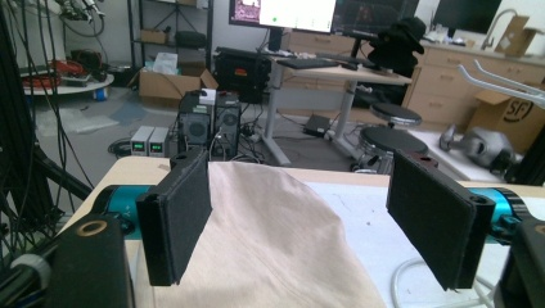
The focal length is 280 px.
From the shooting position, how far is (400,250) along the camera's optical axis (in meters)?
0.338

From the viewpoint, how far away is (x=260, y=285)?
22.0 cm

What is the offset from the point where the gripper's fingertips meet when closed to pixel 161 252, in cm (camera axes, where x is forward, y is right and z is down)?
(-4.3, -3.8, 1.8)

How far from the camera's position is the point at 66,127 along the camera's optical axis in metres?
1.900

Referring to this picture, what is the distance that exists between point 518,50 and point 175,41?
345.1 cm

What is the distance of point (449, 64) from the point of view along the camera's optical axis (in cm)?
275.8

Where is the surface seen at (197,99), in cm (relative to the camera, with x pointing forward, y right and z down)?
(162.9, -44.0, -31.9)

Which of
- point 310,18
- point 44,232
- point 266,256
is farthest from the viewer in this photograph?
point 310,18

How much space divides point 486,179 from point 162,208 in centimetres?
260.1

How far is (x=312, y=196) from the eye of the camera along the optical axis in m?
0.286

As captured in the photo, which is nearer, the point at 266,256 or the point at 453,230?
the point at 453,230

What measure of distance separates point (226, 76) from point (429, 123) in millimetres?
2221

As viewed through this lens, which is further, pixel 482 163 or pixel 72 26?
pixel 72 26

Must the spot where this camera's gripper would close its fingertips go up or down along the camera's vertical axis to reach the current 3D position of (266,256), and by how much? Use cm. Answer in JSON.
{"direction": "down", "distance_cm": 8.5}

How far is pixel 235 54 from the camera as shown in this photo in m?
2.689

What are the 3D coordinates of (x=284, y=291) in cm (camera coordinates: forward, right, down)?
(22.4, 1.0, 11.1)

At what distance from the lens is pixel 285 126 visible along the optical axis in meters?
2.590

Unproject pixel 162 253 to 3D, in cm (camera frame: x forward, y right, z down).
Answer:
(7.1, -2.8, 2.5)

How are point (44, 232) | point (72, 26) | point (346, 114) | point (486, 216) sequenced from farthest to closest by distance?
point (72, 26), point (346, 114), point (44, 232), point (486, 216)

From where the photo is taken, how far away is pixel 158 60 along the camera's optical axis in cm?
244.5

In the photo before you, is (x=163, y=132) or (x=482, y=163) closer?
(x=163, y=132)

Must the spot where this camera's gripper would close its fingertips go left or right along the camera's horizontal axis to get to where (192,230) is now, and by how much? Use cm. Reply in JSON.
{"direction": "left", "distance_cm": 3.4}

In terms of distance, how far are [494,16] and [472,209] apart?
150.60 inches

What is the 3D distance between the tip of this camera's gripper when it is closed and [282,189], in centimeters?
17.4

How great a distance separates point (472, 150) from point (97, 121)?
2.972 m

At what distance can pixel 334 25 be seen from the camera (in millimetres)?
1812

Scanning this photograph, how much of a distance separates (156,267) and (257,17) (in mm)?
1729
